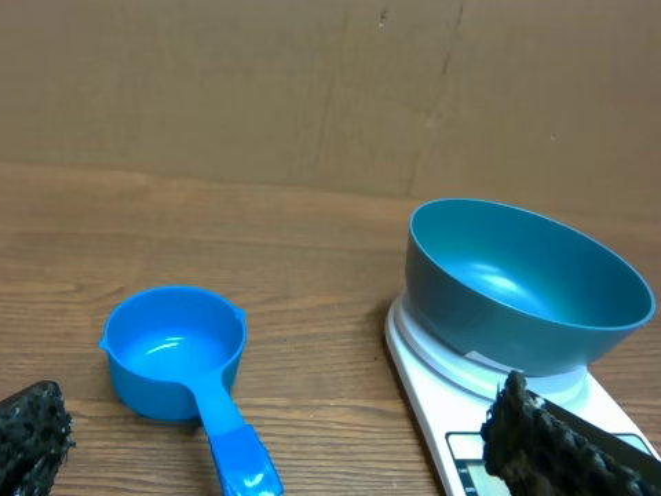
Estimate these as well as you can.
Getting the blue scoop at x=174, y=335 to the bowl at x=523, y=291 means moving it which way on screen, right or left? right
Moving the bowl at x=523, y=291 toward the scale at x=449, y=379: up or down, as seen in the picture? down
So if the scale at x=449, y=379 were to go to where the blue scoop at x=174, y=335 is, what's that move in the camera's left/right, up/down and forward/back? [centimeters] 20 to the left; 3 up; 1 forward
